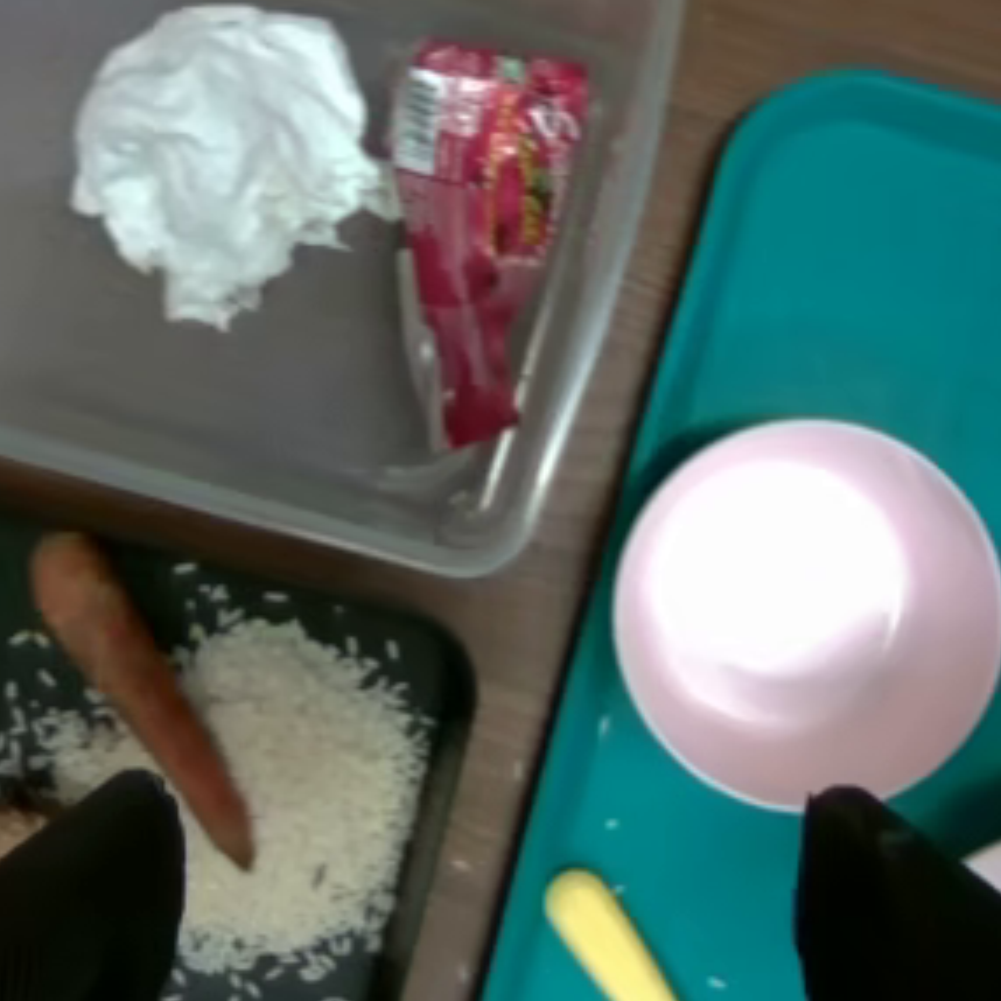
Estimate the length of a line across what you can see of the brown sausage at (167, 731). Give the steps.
Physical span ≈ 12.3 cm
Edges: (43, 544), (250, 855)
Apparent span = √((250 − 43)² + (855 − 544)²) = 374 px
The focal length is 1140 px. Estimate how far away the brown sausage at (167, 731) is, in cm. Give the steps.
Depth = focal length × physical span / apparent span = 1140 × 12.3 / 374 = 37.5 cm
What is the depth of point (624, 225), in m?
0.30
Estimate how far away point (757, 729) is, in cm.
37.8
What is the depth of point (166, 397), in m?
0.40
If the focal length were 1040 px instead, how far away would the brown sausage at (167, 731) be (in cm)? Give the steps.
Depth = focal length × physical span / apparent span = 1040 × 12.3 / 374 = 34.2 cm
